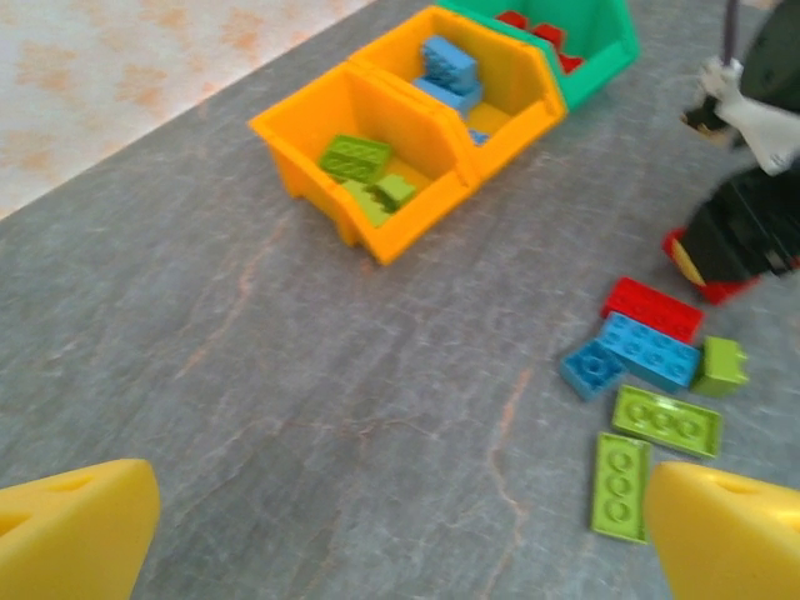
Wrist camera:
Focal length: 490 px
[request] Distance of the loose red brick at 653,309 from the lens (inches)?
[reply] 14.6
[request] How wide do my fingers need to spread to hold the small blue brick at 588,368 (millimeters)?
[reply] 37
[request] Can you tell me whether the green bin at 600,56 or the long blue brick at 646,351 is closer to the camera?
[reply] long blue brick
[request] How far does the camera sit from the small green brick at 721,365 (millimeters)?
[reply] 329
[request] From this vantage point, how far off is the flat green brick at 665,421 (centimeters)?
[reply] 33.8
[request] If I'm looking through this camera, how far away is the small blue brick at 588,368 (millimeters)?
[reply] 357
